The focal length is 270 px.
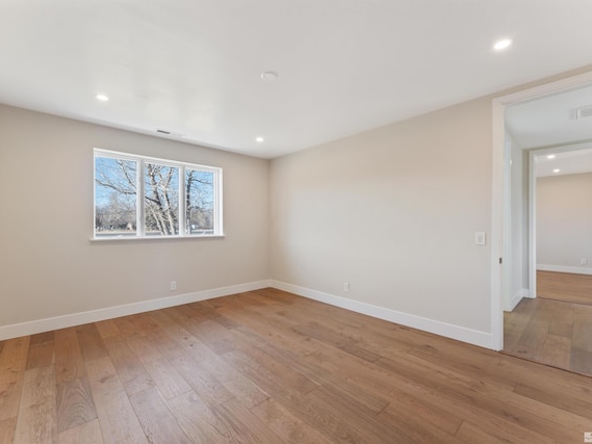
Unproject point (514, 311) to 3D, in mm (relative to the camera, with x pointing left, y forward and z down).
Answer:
(-3166, 3900, 1296)

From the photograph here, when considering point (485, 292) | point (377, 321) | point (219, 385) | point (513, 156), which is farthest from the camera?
point (513, 156)

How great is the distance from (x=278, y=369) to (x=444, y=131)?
3.06 metres

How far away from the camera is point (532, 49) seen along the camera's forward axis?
2024 mm

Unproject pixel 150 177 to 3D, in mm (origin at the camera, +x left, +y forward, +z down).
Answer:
(2228, 4056, -685)

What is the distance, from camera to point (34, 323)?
10.1 feet

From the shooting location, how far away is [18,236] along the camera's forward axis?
9.85 feet

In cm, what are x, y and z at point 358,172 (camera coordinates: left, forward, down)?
(-91, 392, -73)

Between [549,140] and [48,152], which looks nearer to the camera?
[48,152]

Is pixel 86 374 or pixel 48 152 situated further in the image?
pixel 48 152

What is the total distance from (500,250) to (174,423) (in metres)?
3.17

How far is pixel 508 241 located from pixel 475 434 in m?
3.21

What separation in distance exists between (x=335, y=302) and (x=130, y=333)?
9.15 ft

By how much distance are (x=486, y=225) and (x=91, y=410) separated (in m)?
3.73

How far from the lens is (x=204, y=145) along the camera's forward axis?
14.7ft

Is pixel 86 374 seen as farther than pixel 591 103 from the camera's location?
No

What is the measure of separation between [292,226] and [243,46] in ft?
10.8

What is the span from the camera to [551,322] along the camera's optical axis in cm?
343

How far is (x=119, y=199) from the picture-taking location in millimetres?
3768

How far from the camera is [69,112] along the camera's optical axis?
313cm

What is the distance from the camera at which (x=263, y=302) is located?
14.4 feet

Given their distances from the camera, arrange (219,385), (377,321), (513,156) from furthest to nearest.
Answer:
(513,156), (377,321), (219,385)

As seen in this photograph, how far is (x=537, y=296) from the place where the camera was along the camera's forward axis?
15.2 feet
